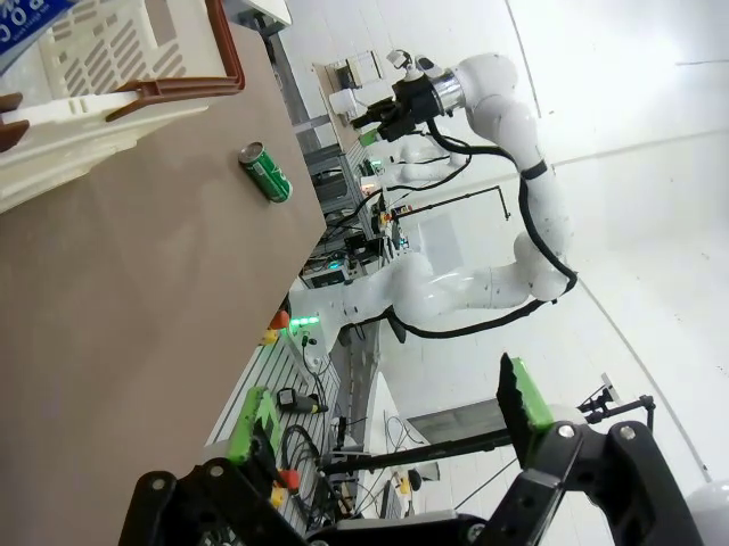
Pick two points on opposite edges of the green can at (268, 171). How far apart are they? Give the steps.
Physical size ≈ 5.4 cm
Endpoints: (254, 182), (277, 165)
Size in the image = √((277 - 254)² + (182 - 165)²) = 29 px
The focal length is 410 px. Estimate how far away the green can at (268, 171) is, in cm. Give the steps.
Depth = focal length × physical size / size in the image = 410 × 5.4 / 29 = 76.3 cm
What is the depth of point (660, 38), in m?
3.11
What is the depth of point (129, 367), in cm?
36.4
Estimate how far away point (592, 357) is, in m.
3.13
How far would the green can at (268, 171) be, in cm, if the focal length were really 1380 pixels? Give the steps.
Depth = focal length × physical size / size in the image = 1380 × 5.4 / 29 = 257.0 cm
